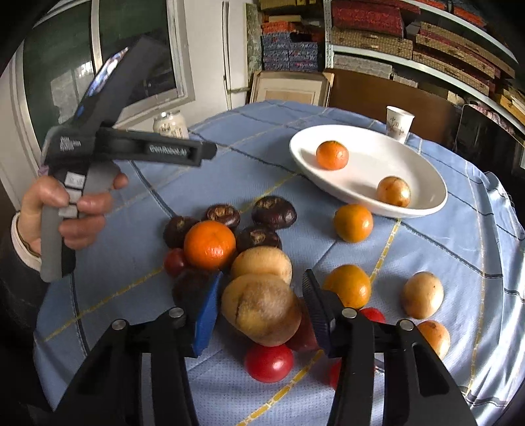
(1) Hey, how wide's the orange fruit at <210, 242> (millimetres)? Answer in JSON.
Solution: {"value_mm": 44}
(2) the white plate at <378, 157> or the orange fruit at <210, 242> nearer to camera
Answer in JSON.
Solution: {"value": "orange fruit"}
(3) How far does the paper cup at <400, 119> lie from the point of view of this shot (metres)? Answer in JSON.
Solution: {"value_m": 0.338}
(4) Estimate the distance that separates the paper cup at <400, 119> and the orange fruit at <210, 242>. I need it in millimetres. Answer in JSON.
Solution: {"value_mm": 471}
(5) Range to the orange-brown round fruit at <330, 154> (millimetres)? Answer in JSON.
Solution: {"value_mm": 252}
